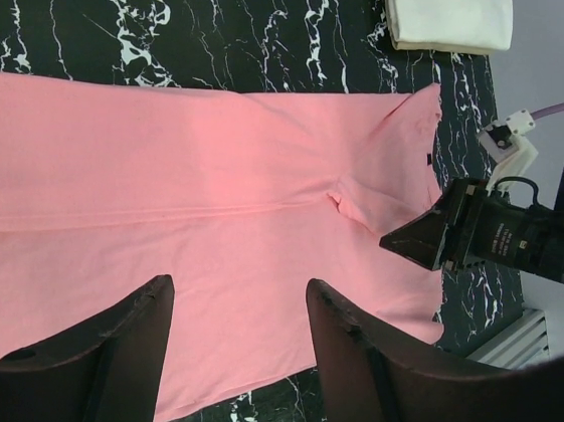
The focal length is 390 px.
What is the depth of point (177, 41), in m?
0.375
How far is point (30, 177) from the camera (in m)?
0.308
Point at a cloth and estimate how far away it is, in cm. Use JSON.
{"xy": [69, 192], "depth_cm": 32.3}
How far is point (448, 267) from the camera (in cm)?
40.0
